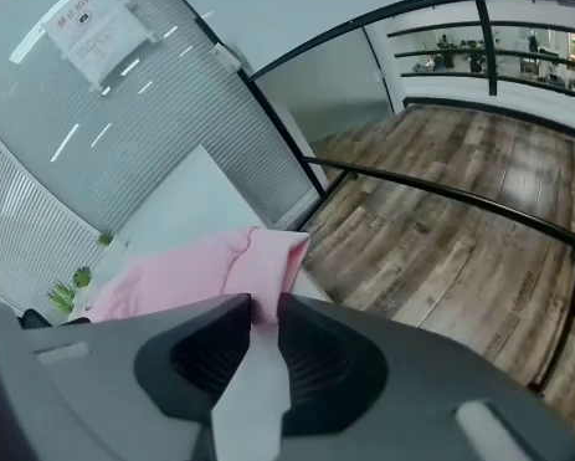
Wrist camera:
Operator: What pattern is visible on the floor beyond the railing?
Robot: Wood-grain planks
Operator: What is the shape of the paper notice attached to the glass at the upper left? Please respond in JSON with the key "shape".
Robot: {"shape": "rectangular"}
Operator: What's nearer the camera in this picture, the spot located at (276, 259) or the spot at (289, 92)?
Robot: the spot located at (276, 259)
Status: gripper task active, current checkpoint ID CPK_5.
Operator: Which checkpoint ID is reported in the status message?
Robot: CPK_5
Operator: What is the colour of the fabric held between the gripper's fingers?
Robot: The fabric is light pink.
